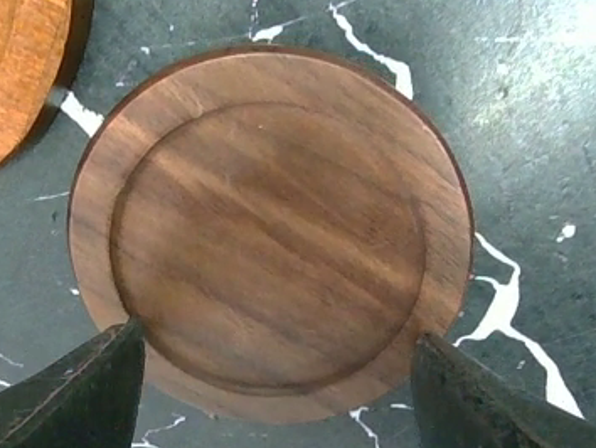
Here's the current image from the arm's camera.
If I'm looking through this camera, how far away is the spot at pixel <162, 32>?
approximately 13.7 cm

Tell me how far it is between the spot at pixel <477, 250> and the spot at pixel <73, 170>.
approximately 9.3 cm

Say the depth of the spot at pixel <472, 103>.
approximately 13.9 cm

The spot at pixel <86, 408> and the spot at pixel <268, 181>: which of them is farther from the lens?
the spot at pixel <268, 181>

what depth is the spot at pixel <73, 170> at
approximately 14.8 cm

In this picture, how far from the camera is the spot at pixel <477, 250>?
approximately 15.0 cm

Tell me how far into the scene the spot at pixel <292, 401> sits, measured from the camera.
approximately 15.3 cm

